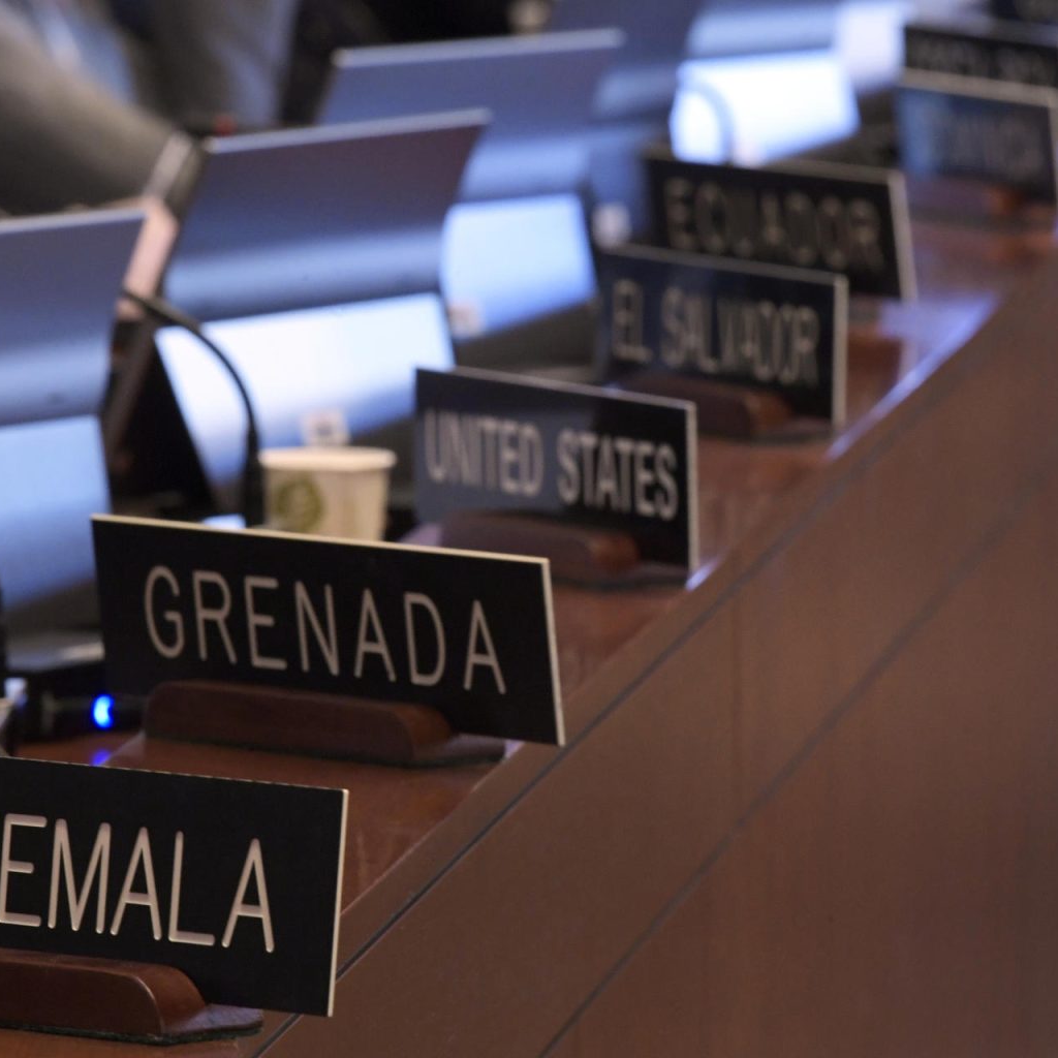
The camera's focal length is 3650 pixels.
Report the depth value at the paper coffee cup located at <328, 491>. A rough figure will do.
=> around 2.2 m
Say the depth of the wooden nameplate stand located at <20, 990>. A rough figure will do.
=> around 1.6 m
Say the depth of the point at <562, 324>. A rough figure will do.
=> around 3.0 m
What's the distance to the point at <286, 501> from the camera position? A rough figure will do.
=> around 2.2 m
